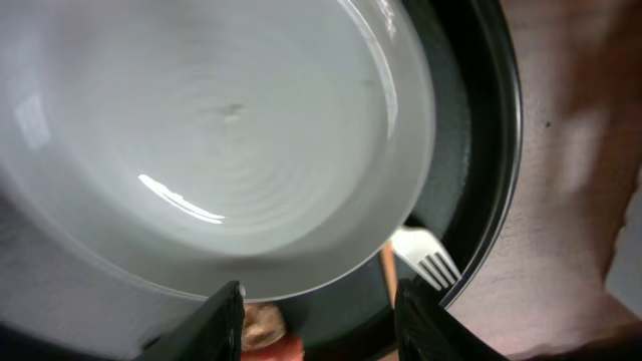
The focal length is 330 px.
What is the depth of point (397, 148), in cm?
17.1
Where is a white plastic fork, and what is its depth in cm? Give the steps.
Position in the image: (417, 247)
Edge pixels: (414, 269), (439, 241)
Size in pixels = sqrt((439 - 414)**2 + (269 - 241)**2) = 38 px
True size ~ 2.5 cm
Depth = focal length * true size / size in pixels = 330 * 2.5 / 38 = 21.7 cm
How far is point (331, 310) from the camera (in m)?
0.243
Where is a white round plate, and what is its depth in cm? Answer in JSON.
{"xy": [217, 124], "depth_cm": 15.6}
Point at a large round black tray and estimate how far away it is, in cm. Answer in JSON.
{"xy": [70, 309], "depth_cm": 22.2}
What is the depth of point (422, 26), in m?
0.141
